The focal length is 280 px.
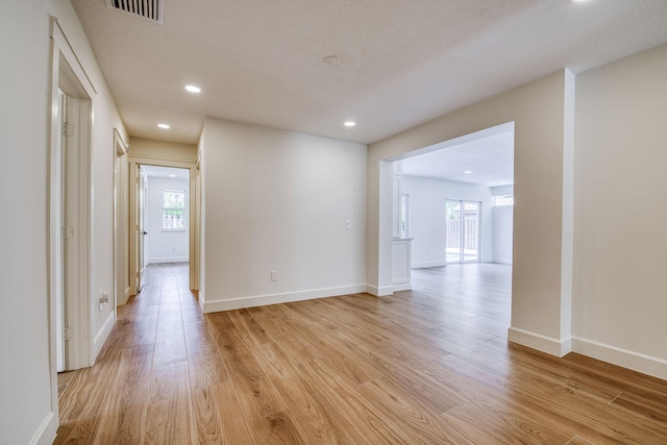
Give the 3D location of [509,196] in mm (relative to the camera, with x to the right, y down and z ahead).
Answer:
(5812, -862, 9273)

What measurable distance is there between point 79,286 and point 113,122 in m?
1.90

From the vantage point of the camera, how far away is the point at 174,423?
1.55 meters

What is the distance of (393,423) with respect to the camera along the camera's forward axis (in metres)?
1.56

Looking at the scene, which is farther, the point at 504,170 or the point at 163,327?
the point at 504,170

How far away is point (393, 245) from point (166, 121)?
3839 mm

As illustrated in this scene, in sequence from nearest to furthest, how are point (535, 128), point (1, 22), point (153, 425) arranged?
point (1, 22) < point (153, 425) < point (535, 128)

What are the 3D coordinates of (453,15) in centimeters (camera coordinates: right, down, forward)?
(77, -132, 178)

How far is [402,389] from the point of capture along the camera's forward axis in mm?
1899

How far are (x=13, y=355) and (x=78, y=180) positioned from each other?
1525 millimetres

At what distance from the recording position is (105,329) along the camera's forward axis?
269 cm

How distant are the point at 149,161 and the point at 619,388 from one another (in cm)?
590

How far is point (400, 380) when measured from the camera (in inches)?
78.9

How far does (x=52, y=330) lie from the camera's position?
4.73 ft

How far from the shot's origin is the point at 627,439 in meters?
1.45

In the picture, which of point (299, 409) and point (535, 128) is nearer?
point (299, 409)

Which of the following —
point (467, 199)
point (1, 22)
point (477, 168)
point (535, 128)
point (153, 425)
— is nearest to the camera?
point (1, 22)

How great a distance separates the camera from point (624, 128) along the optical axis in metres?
2.25

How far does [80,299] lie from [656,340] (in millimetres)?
4326

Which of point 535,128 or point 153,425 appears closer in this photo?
point 153,425

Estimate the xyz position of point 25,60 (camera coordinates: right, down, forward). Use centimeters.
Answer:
(-133, -70, 121)

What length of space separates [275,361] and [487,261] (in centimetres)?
918

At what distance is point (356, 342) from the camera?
268 cm
